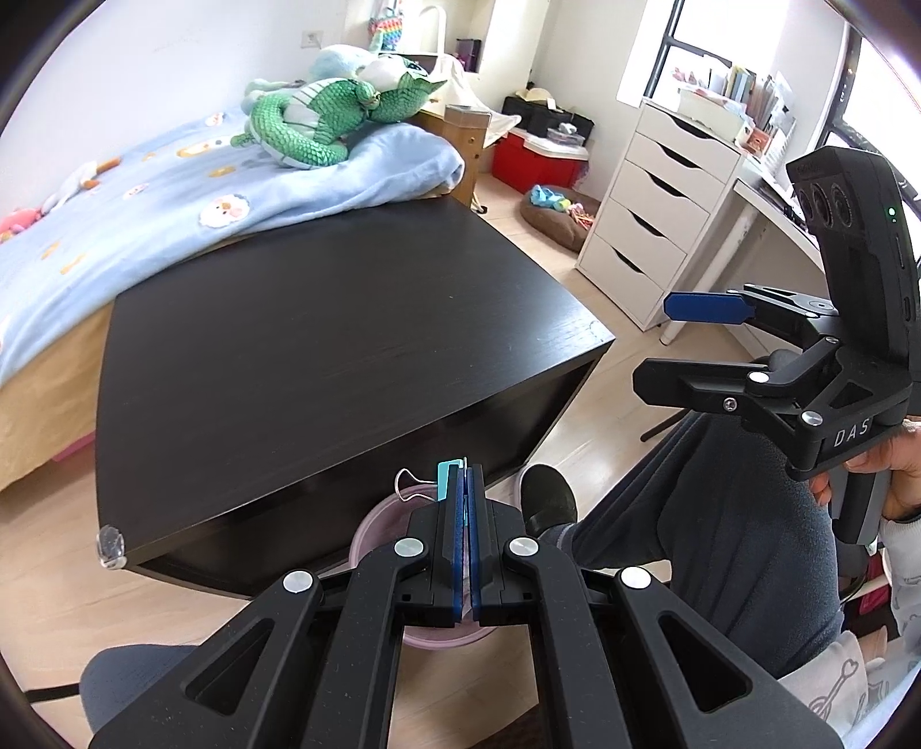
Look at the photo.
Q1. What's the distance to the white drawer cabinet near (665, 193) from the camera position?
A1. The white drawer cabinet near (665, 193) sits about 78.0 centimeters away.

